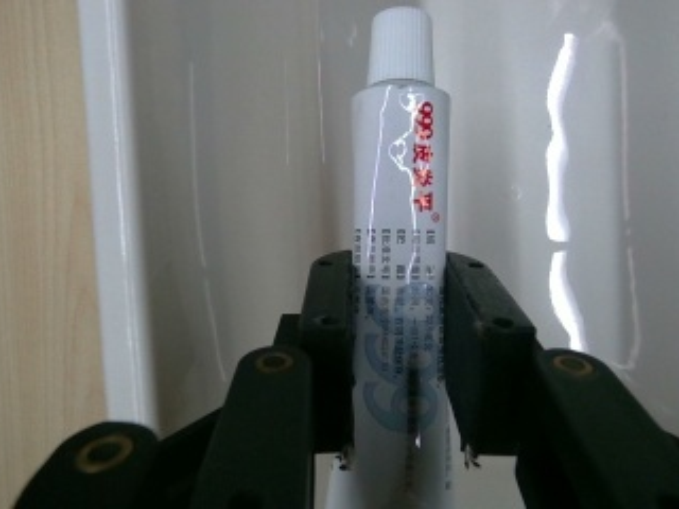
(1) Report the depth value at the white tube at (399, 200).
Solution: The camera is 0.083 m from the white tube at (399, 200).
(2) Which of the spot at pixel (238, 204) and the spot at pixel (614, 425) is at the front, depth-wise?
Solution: The spot at pixel (614, 425), it seems.
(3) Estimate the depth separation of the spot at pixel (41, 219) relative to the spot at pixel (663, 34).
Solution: About 0.028 m.
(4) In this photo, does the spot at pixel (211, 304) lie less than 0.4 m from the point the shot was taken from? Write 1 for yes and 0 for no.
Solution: 1
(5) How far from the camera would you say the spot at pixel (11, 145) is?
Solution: About 0.207 m.
